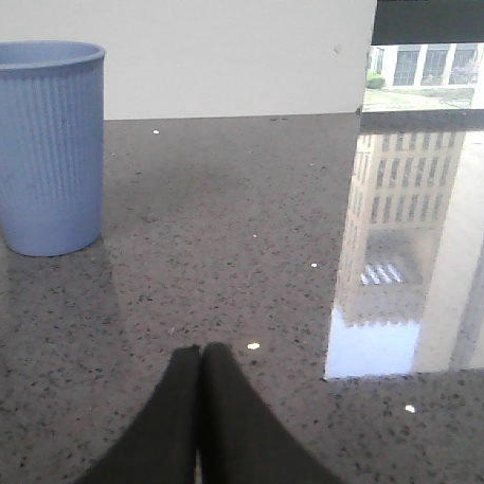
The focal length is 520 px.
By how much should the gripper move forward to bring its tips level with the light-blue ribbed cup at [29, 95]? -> I'd say 6.1 inches.
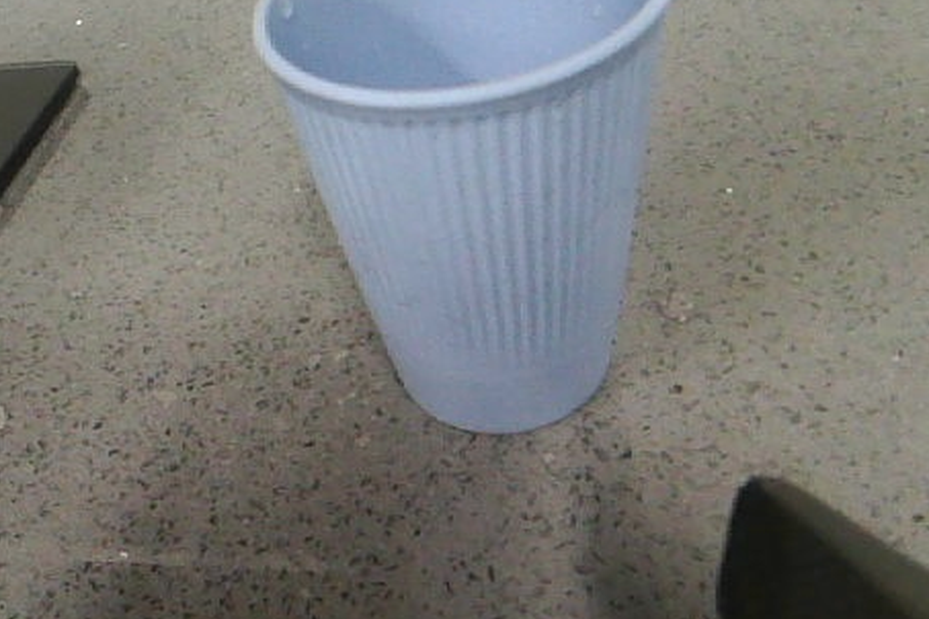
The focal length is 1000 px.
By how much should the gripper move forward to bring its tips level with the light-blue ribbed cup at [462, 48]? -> I'd say 5.8 inches.
